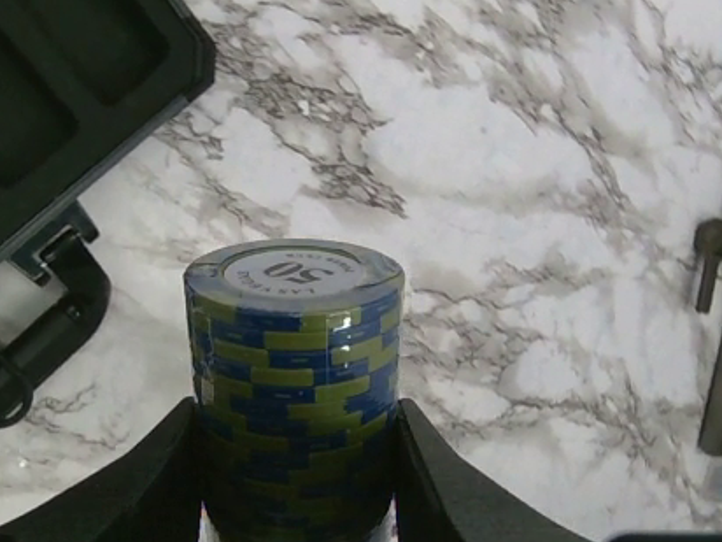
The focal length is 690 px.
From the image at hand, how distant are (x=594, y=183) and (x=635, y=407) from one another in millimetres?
192

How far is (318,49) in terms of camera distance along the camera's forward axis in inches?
15.25

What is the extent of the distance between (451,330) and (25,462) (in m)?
0.27

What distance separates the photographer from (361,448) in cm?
12.0

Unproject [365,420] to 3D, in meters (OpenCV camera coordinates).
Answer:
(0.001, 0.026, 0.119)

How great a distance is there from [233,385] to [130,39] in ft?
0.78

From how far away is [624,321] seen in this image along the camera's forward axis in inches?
21.67

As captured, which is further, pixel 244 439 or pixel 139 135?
pixel 139 135

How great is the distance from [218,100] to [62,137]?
0.10 metres

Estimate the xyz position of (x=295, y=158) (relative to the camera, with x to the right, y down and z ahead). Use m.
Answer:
(-0.037, -0.061, 0.385)

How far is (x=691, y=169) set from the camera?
0.58 metres

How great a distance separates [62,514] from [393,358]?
61mm

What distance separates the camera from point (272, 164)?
37.7 centimetres

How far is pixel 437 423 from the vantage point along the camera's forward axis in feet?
1.49

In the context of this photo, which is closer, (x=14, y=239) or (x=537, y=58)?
(x=14, y=239)

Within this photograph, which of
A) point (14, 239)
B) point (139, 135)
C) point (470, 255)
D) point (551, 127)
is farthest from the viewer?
point (551, 127)

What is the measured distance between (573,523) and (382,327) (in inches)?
19.48

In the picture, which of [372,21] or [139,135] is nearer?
[139,135]

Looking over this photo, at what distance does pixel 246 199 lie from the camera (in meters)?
0.37

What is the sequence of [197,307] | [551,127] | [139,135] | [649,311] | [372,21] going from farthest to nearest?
[649,311], [551,127], [372,21], [139,135], [197,307]

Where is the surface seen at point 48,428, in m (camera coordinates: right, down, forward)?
(-0.153, 0.077, 0.323)

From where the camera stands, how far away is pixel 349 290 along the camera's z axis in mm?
117

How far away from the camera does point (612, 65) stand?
1.695ft
